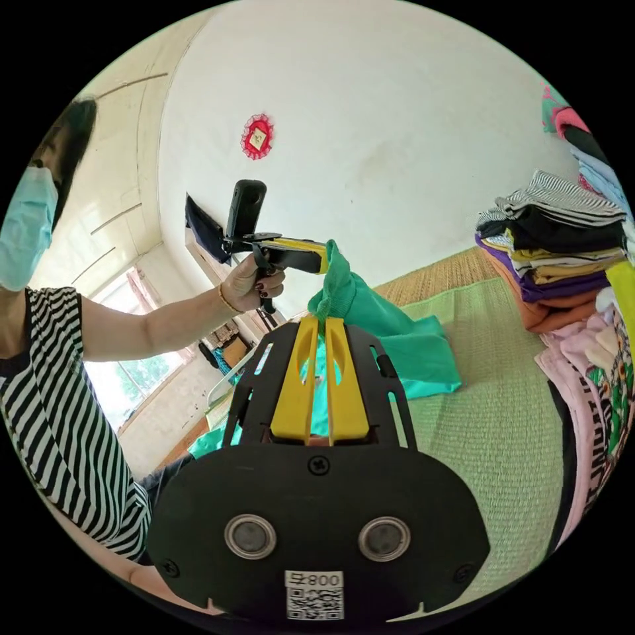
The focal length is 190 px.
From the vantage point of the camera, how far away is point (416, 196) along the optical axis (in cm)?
60.3

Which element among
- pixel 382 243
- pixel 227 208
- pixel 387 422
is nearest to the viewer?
pixel 387 422

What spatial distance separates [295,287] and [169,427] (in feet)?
12.58

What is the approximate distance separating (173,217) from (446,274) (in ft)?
11.28

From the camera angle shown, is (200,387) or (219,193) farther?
(200,387)

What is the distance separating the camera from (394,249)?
0.82 m

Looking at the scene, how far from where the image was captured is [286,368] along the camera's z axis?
0.08 metres

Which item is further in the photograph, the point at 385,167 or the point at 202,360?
the point at 202,360

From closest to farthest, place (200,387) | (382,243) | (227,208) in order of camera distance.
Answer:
1. (382,243)
2. (227,208)
3. (200,387)

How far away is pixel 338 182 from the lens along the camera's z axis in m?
0.74

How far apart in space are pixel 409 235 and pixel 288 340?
860 mm

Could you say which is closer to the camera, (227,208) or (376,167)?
(376,167)

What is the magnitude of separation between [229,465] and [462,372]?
42.7 cm

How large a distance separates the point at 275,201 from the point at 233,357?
8.796ft

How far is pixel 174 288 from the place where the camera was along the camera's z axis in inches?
125.31

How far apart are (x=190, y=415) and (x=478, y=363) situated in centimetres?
431.0

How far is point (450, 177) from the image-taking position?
471 millimetres

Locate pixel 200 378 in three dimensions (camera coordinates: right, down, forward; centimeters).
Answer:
(-241.4, 111.8, 320.3)

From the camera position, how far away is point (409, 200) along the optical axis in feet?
2.07

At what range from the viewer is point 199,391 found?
3.13 metres

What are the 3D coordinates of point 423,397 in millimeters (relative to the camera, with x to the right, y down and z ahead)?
(215, 157, 335)

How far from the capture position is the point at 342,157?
645 millimetres

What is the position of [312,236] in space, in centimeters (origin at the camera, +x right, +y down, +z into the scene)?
(-4.8, -50.8, 103.8)
